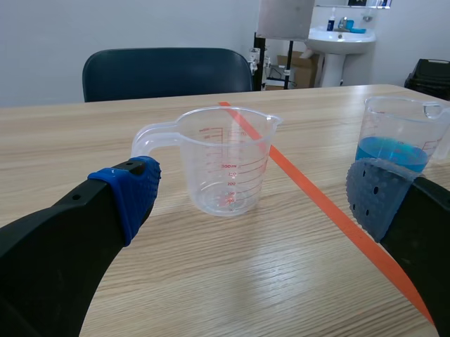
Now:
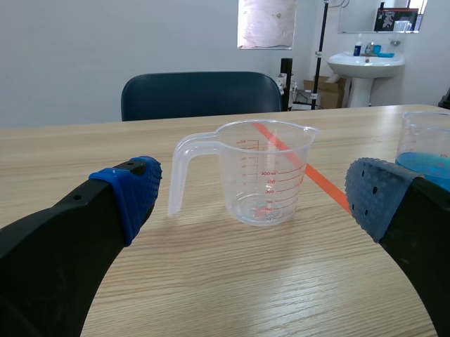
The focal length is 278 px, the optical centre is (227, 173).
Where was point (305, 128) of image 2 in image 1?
[268, 117]
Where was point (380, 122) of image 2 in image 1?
[348, 103]
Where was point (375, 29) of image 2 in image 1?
[349, 4]
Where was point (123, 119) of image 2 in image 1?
[85, 100]
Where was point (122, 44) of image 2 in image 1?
[83, 13]
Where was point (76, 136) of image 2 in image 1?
[32, 120]
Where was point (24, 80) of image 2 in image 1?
out of view
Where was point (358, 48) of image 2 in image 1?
[332, 22]
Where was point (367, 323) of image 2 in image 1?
[321, 310]
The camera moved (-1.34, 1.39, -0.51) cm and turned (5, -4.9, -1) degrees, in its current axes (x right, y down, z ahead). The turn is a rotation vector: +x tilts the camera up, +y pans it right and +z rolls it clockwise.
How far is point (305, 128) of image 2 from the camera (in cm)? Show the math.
Same point in image 1: (268, 117)
Lens distortion: small
Without the rotation = (268, 117) rotated by (-5, 4.9, 1) degrees = (293, 142)
Shift in y = 142 - 128 = 14 px
Pixels from centre = 142 - 173 = -31 px
Depth = (focal length · move down - pixels from centre · move ahead) / shift = (278 · 1.39 - (-31) · (-0.51)) / 14 = (386.42 - 15.81) / 14 = 370.61 / 14 = 26.5 cm
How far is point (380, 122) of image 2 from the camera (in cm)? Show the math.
Same point in image 1: (348, 103)
Lens distortion: small
Without the rotation = (348, 103) rotated by (-5, 4.9, 1) degrees = (376, 128)
Shift in y = 128 - 122 = 6 px, too small to triangulate
Depth by eye ≈ 61.1 cm
